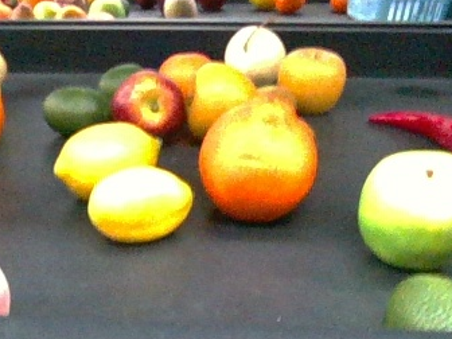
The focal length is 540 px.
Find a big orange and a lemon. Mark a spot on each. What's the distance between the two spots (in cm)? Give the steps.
Big orange: at (256, 160), depth ~ 39.8 cm
Lemon: at (141, 203), depth ~ 39.5 cm
Gap across the image ~ 9.1 cm
Depth gap = 39.8 - 39.5 = 0.3 cm
Straight-line distance = sqrt(gap across the image**2 + depth gap**2) = sqrt(9.1**2 + 0.3**2) = 9.1 cm
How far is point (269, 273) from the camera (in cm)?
37.3
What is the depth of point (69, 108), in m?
0.56
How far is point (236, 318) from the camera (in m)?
0.34
